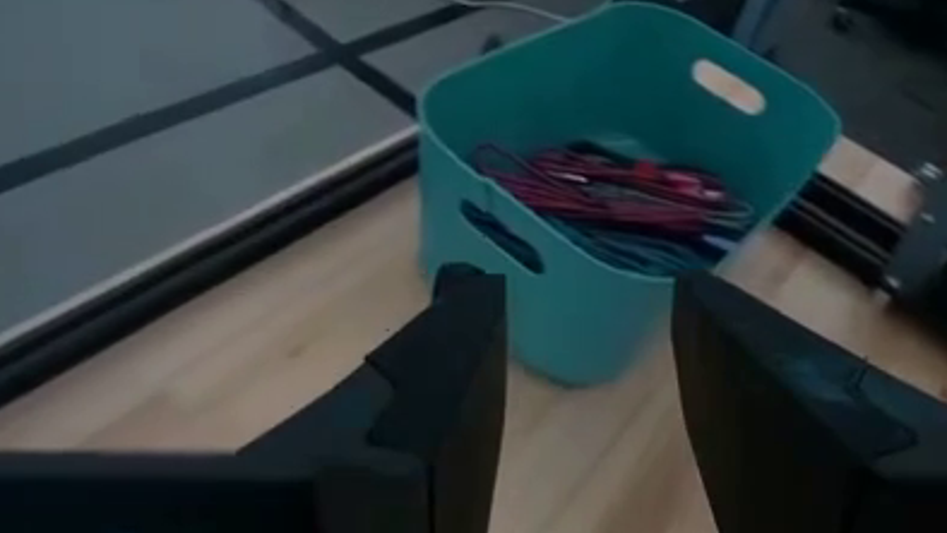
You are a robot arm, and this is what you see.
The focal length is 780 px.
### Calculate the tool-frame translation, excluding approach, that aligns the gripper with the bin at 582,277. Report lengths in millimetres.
right by 15 mm; down by 123 mm

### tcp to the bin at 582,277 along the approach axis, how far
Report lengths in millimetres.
247 mm

